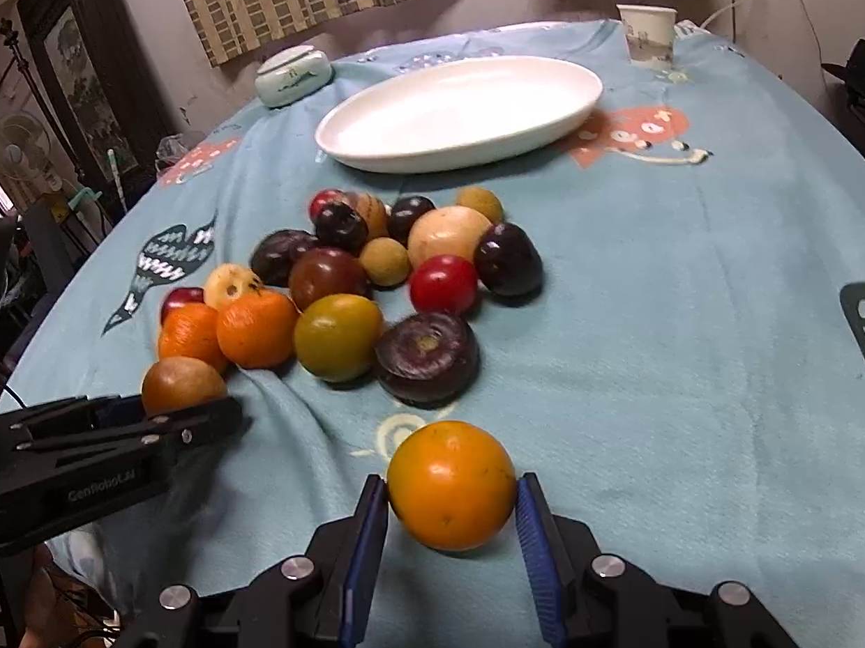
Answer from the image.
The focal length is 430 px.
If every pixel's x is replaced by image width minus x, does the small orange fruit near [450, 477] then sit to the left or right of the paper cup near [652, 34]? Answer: right
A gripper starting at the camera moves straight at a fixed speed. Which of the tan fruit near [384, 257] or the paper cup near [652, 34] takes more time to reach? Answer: the paper cup
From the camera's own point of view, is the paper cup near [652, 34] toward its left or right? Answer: right
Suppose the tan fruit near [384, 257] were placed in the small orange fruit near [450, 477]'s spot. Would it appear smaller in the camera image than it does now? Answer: no
